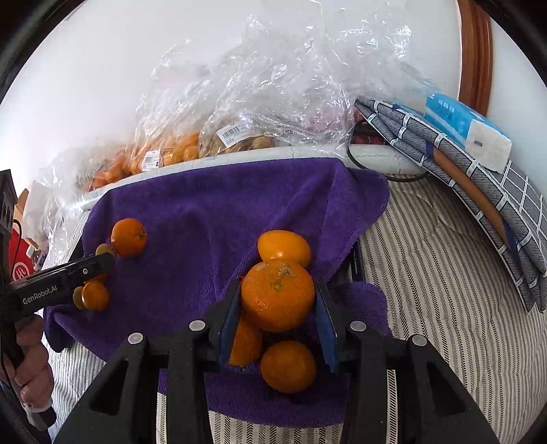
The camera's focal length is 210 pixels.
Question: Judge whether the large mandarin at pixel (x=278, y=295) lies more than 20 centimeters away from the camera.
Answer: no

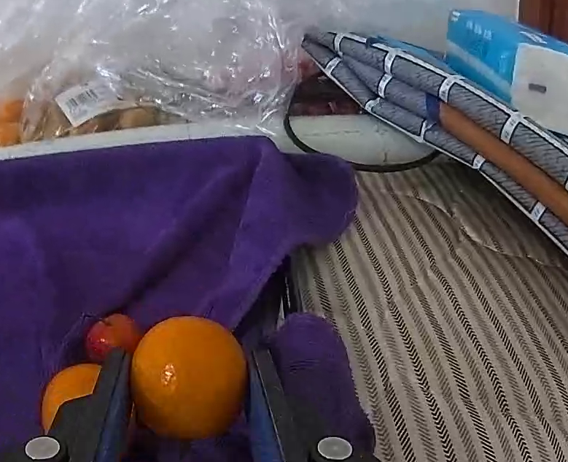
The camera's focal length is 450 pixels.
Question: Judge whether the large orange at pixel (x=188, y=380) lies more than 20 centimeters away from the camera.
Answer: no

